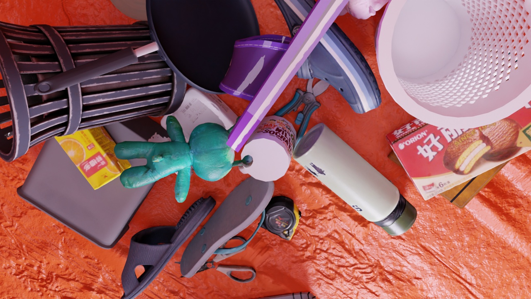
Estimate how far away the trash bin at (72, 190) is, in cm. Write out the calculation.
Edge pixels: (148, 117), (78, 233)
True size across the view ~ 23.8 cm
Size in pixels = sqrt((148 - 78)**2 + (233 - 117)**2) = 135 px
Focal length ~ 380 px
Depth = focal length * true size / size in pixels = 380 * 23.8 / 135 = 67.0 cm
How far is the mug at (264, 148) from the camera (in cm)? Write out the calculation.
Edge pixels: (283, 117), (256, 179)
True size across the view ~ 11.0 cm
Size in pixels = sqrt((283 - 256)**2 + (179 - 117)**2) = 68 px
Depth = focal length * true size / size in pixels = 380 * 11.0 / 68 = 61.5 cm
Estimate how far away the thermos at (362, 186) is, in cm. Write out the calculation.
Edge pixels: (302, 136), (410, 228)
True size across the view ~ 23.8 cm
Size in pixels = sqrt((410 - 302)**2 + (228 - 136)**2) = 142 px
Depth = focal length * true size / size in pixels = 380 * 23.8 / 142 = 63.7 cm
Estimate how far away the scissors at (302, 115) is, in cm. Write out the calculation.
Edge pixels: (323, 80), (293, 147)
True size across the view ~ 12.3 cm
Size in pixels = sqrt((323 - 293)**2 + (147 - 80)**2) = 73 px
Depth = focal length * true size / size in pixels = 380 * 12.3 / 73 = 64.0 cm
